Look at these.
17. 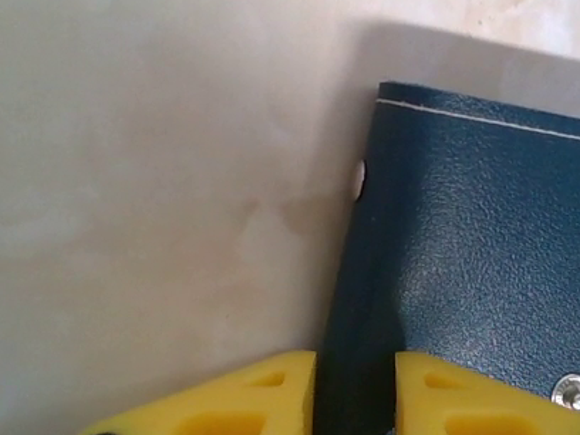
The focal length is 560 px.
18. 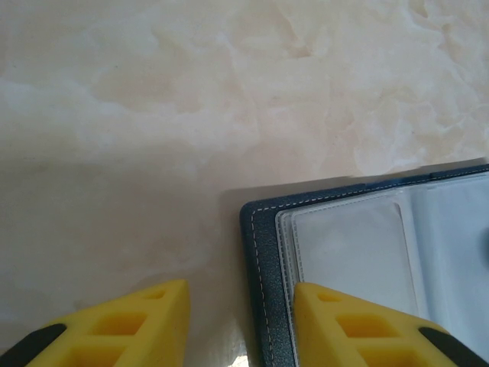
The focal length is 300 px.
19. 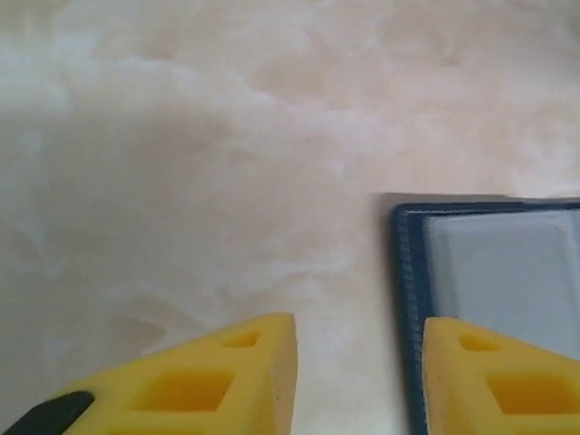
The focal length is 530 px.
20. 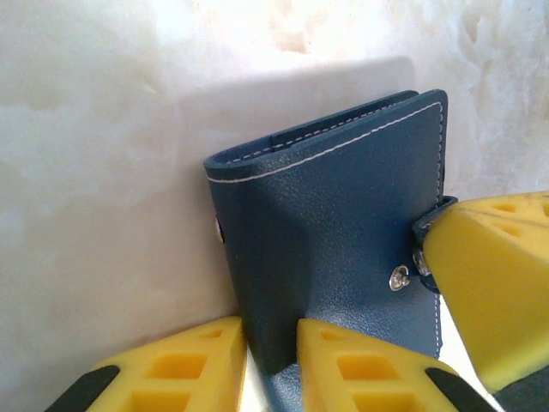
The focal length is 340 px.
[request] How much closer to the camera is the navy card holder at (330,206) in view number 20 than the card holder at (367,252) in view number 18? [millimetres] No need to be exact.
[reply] 38 mm
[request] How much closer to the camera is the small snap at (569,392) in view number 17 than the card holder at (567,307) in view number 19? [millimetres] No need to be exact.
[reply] 78 mm
